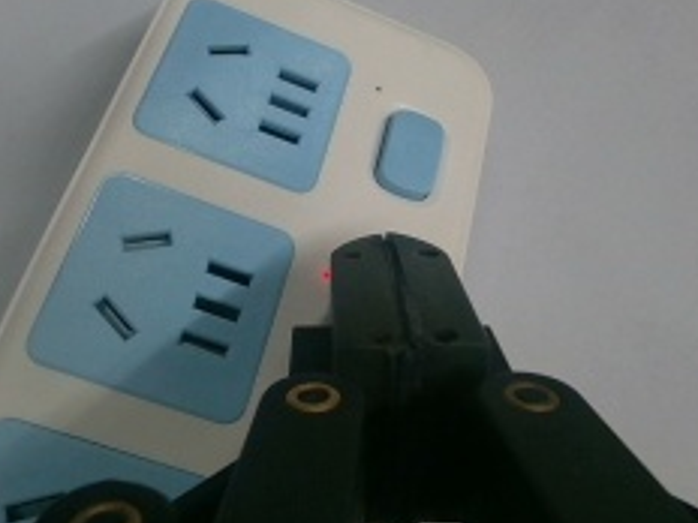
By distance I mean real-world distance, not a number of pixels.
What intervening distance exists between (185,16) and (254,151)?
0.102ft

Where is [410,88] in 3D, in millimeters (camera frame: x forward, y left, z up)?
(134, -12, 35)

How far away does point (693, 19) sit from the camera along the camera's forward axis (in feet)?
0.710

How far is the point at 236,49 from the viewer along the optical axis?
0.410 ft

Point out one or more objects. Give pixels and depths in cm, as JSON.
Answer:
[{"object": "blue switch", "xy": [410, 154], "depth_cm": 12.7}]

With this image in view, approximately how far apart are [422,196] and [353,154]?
15 millimetres

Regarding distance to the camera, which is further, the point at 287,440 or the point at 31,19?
the point at 31,19

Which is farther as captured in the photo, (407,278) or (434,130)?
(434,130)

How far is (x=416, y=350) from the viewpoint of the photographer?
7.9 cm

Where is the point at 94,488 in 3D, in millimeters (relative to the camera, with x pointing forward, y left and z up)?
(61, 24, -21)

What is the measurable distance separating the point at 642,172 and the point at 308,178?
113 millimetres

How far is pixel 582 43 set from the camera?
197 mm

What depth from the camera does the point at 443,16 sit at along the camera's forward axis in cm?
18.4

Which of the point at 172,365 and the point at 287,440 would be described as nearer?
the point at 287,440

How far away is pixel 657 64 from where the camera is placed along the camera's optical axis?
0.204 meters

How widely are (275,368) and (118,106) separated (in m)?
0.053

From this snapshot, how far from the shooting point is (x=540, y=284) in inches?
6.44

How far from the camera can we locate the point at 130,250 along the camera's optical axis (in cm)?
10.4
